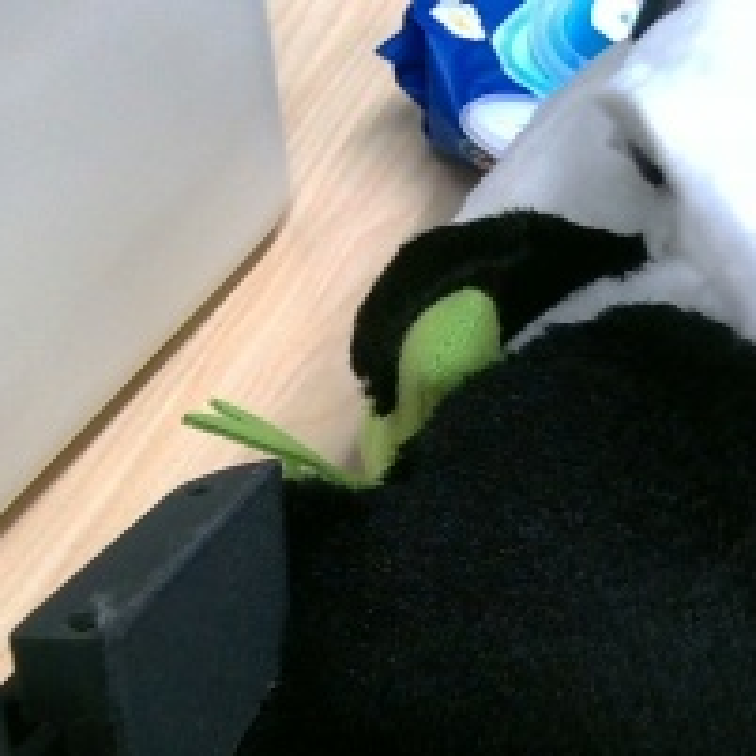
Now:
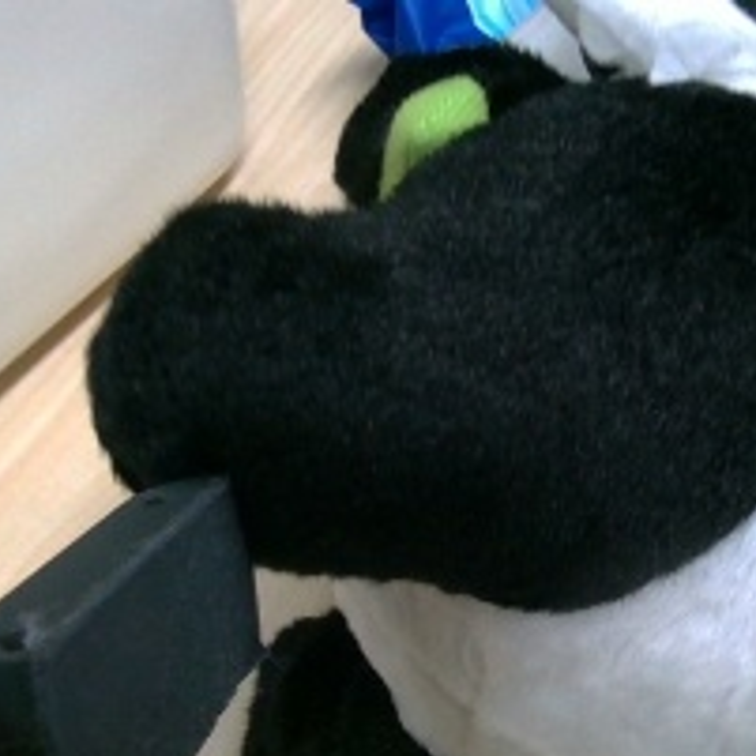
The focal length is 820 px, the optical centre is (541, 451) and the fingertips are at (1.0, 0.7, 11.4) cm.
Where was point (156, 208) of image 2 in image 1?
[205, 269]
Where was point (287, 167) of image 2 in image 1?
[329, 219]
